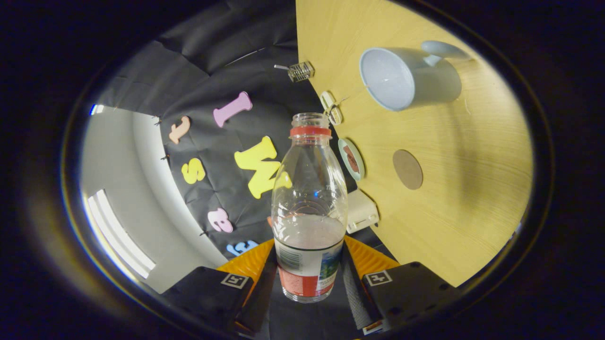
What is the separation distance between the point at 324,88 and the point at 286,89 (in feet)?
1.05

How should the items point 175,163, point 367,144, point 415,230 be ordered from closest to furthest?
1. point 415,230
2. point 367,144
3. point 175,163

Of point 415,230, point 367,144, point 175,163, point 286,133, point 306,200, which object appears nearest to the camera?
point 306,200

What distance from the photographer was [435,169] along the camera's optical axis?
0.23 meters

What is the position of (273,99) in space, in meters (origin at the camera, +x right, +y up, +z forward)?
(-0.195, 0.517, 0.802)

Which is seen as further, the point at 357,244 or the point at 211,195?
the point at 211,195

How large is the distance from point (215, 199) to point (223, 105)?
0.81 m

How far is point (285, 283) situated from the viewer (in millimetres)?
110

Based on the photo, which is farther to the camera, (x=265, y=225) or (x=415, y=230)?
(x=265, y=225)

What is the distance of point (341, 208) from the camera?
0.345 ft

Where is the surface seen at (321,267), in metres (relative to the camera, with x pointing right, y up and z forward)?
(0.011, -0.081, 0.099)

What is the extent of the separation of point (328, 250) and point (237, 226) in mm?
1209

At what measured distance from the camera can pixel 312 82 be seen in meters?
0.66

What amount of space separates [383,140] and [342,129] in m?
0.29

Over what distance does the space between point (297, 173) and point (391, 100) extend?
0.550 feet

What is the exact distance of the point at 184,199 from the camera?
1109 millimetres

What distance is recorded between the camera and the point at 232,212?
105.4 cm

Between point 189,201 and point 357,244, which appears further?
point 189,201

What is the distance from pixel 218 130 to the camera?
0.89m

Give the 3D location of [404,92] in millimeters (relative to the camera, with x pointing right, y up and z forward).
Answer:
(120, 118, 135)

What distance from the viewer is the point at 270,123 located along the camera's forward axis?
836mm

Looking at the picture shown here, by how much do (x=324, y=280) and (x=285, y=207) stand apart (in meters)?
0.08

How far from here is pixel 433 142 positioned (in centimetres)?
20.5
